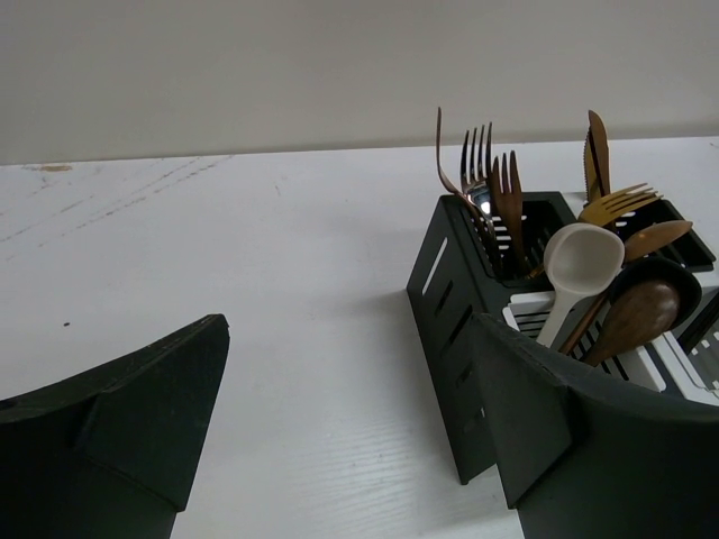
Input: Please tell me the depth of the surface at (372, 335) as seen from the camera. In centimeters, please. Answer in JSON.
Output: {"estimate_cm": 40.8}
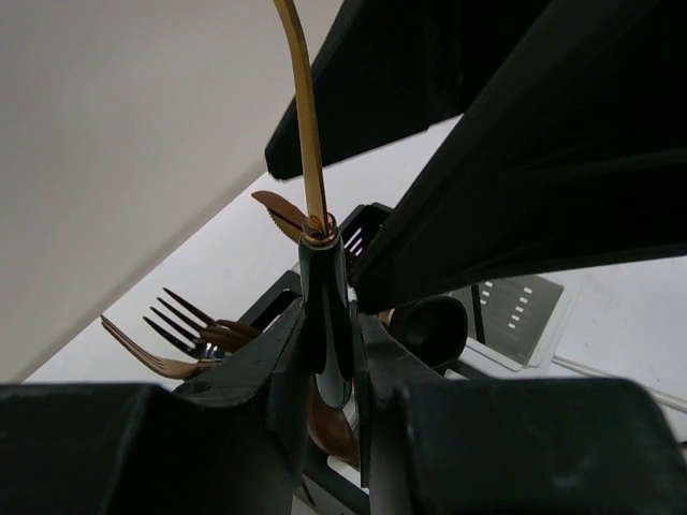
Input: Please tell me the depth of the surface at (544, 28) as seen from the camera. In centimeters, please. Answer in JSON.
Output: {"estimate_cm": 7.0}
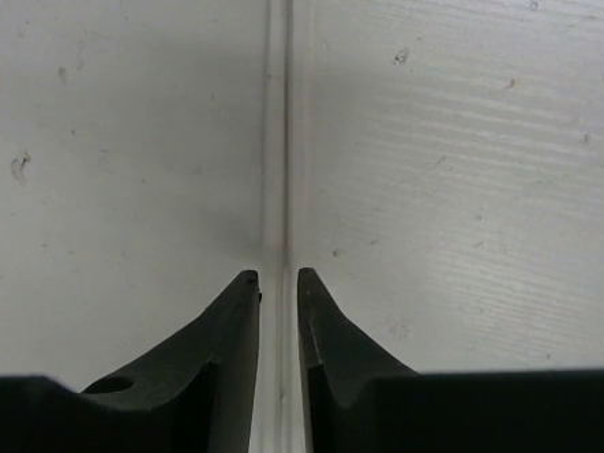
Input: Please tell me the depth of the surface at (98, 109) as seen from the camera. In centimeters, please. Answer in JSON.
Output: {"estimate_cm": 17.0}
